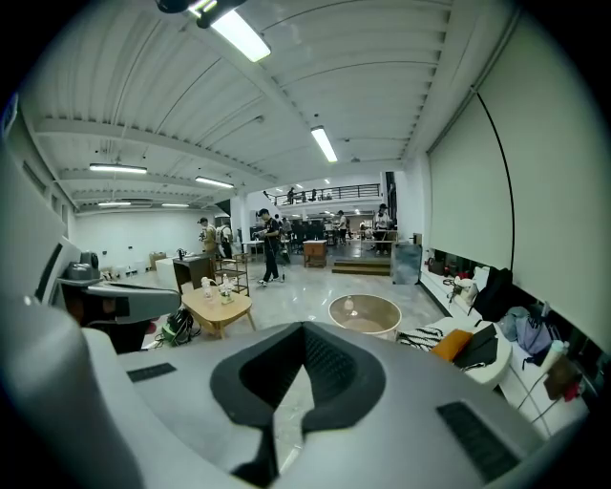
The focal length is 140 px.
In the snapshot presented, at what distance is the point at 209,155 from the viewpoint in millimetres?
2219

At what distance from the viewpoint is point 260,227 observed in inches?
202.49

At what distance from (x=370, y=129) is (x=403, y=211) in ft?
7.640

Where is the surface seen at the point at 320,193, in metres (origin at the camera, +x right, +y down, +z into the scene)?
(0.565, -2.110, 5.265)

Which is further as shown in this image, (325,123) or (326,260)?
(326,260)

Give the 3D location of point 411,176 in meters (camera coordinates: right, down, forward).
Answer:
(2.319, -1.585, 2.533)

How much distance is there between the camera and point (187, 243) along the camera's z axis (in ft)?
14.689

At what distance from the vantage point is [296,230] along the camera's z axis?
15.852 ft

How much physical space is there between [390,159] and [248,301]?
168.48 inches

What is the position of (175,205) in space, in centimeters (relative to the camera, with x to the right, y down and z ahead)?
(-462.7, -153.6, 399.7)

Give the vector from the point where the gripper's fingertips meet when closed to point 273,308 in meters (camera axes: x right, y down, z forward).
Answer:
(-0.459, 0.811, 1.896)

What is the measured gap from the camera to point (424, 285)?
2115 mm

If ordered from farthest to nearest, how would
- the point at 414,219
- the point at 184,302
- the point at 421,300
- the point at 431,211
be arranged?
the point at 414,219 → the point at 431,211 → the point at 421,300 → the point at 184,302

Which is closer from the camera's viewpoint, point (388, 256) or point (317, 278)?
point (317, 278)

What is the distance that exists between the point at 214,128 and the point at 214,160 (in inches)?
32.58

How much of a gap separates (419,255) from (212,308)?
3.239m

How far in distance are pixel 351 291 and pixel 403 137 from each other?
10.115 feet

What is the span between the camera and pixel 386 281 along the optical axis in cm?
272.3

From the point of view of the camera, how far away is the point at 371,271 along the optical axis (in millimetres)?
3209

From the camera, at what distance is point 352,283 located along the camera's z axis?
277.0 centimetres

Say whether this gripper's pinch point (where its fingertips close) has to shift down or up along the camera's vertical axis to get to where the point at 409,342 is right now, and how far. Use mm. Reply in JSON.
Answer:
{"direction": "down", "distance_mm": 720}

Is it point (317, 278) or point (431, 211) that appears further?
point (317, 278)

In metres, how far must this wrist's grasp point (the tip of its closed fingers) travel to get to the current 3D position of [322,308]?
2.006

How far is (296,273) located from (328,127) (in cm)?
317.8

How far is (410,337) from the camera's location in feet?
3.152

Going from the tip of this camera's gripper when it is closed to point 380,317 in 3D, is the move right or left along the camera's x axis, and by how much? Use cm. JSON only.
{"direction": "right", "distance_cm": 70.4}

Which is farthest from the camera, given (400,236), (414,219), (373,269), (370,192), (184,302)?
(370,192)
